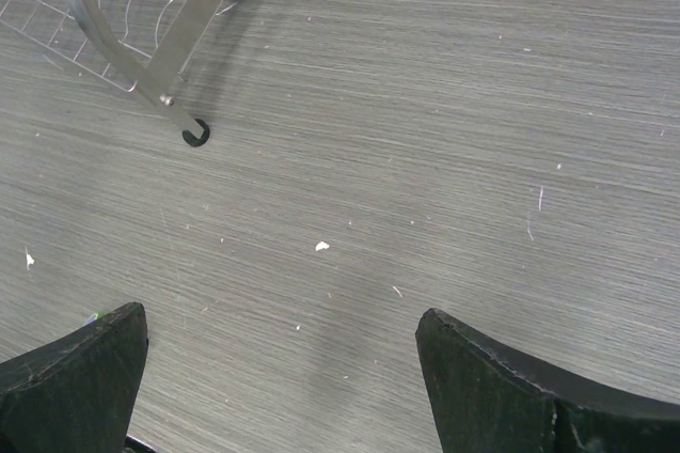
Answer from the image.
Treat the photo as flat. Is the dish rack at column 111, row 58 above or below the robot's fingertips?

The dish rack at column 111, row 58 appears above the robot's fingertips in the photo.

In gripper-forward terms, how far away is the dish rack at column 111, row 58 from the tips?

Around 8.0 in forward.

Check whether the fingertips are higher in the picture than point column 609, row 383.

Yes.

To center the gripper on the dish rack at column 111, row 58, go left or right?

Left, I think.

